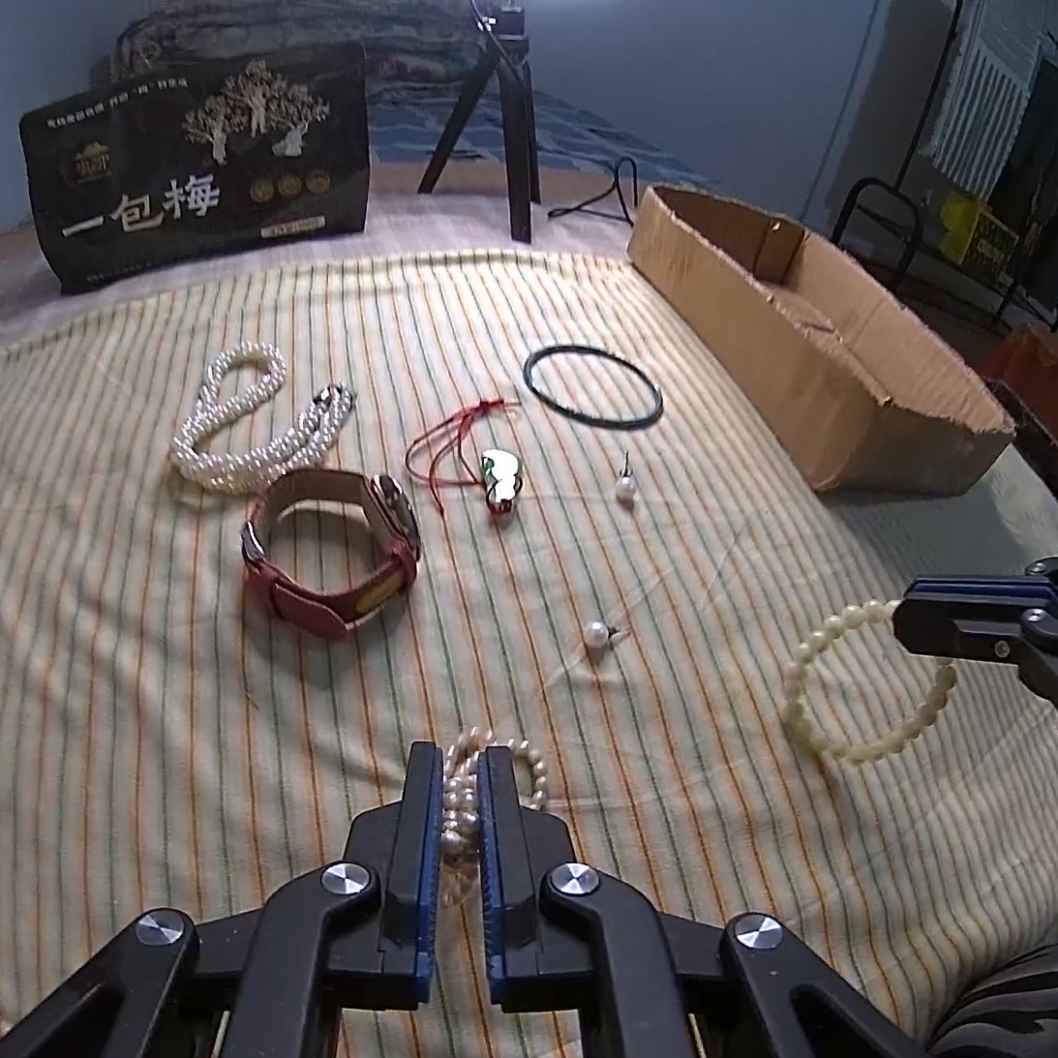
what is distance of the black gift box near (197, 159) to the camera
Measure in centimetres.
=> about 28.3 centimetres
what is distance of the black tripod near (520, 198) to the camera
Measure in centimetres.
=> about 37.8 centimetres
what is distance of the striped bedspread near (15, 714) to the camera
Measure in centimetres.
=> about 16.0 centimetres
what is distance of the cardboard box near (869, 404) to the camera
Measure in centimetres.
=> about 20.2 centimetres
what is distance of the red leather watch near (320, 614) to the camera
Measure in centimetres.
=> about 18.1 centimetres
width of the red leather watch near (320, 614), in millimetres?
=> about 57 millimetres
